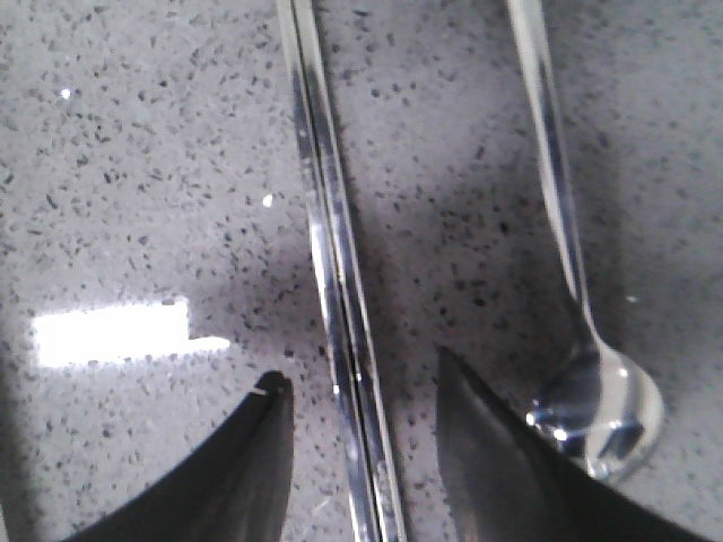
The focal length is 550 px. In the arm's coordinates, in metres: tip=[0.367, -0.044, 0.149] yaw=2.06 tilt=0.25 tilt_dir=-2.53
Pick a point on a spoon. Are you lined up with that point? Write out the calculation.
Spoon: pixel (599, 409)
Where the gripper would land: (374, 362)
Gap right in the image ≈ 0.060 m
Gap up in the image ≈ -0.014 m
Image right, in the arm's axes = (cos(yaw), sin(yaw)) = (cos(2.06), sin(2.06)) = (-0.470, 0.883)
Image up, in the arm's axes = (-sin(yaw), cos(yaw)) = (-0.883, -0.470)
Move = gap right × image right + gap up × image up = 0.060 × (-0.470, 0.883) + (-0.014) × (-0.883, -0.470) = (-0.016, 0.060) m
Target = tip + move = (0.367, -0.044) + (-0.016, 0.060) = (0.351, 0.016) m
Length of the move = √((-0.016)² + 0.060²) = 0.062 m
Lined up (within 0.02 m)? 0.062 ≥ 0.02, so no
